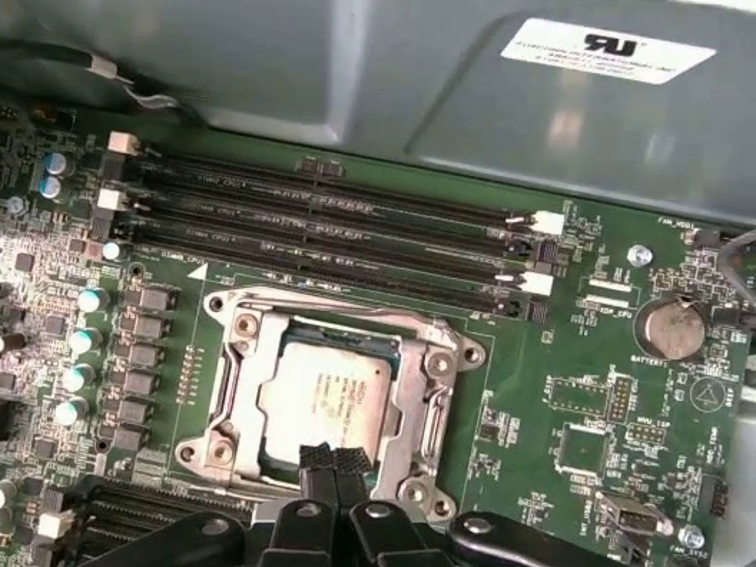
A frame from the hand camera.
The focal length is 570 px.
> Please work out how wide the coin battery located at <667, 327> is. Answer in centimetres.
2.3 centimetres
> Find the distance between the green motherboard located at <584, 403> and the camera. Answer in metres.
0.202 metres
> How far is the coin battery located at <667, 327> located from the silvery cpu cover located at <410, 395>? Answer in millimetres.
93 millimetres
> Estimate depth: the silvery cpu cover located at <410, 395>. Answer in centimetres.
19.8 centimetres
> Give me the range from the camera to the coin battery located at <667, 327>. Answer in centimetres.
19.5 centimetres
